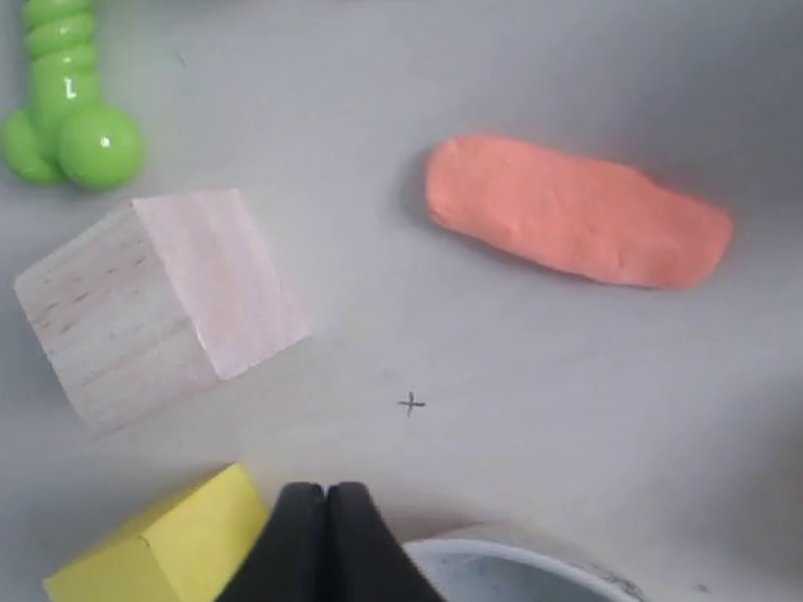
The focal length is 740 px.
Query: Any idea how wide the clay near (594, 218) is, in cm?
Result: around 3.1 cm
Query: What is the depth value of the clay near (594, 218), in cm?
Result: around 20.6 cm
